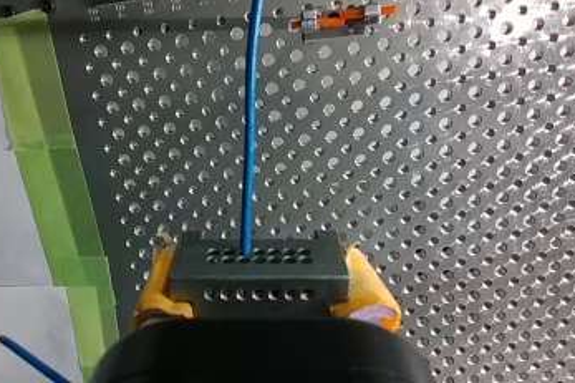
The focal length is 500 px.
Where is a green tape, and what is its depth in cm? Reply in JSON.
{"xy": [20, 43], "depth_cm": 36.6}
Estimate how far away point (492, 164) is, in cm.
36.5
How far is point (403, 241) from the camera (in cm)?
39.3
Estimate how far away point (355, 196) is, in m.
0.381
